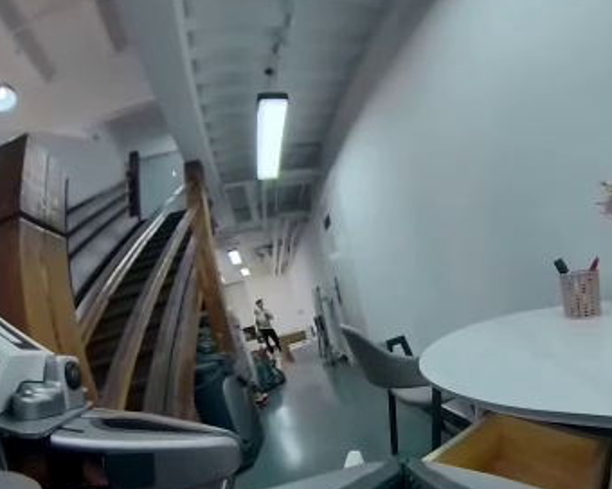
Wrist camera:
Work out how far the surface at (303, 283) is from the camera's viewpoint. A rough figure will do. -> 468 cm.
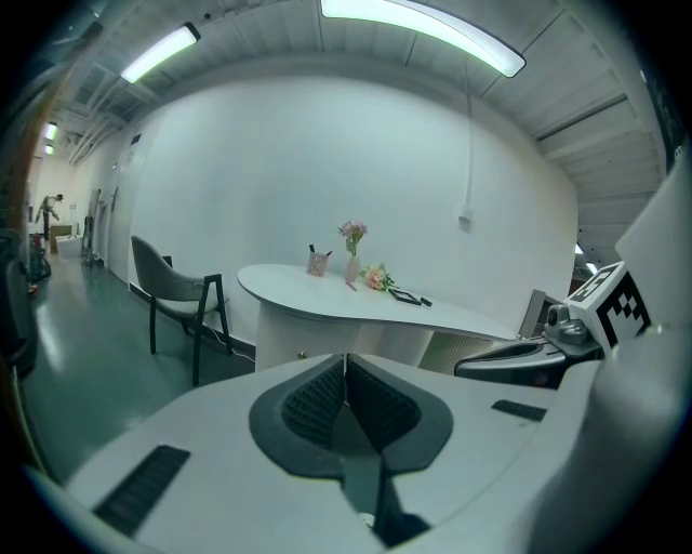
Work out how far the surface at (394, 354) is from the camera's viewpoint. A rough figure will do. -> 108 cm.
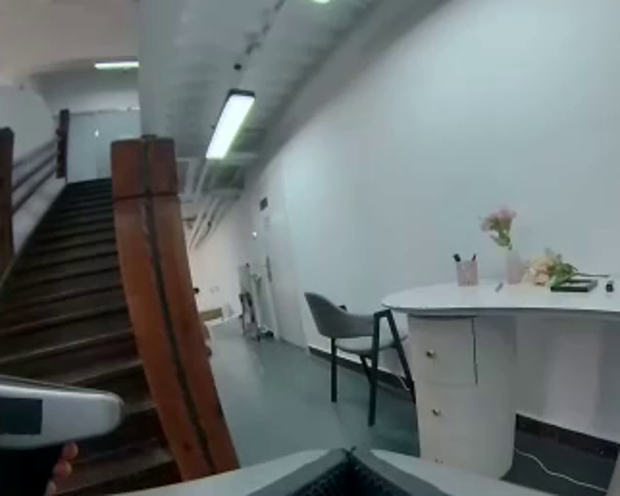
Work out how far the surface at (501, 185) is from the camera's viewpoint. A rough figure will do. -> 114 cm.
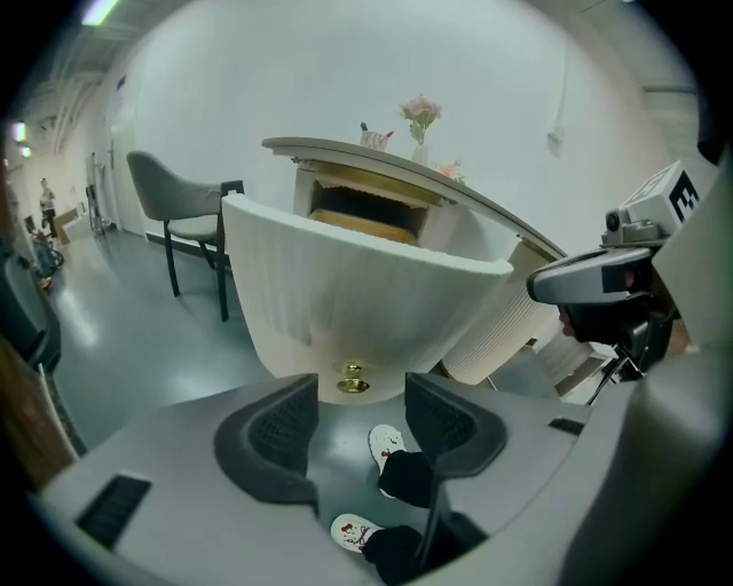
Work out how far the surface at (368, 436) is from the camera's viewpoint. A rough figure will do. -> 53 cm.
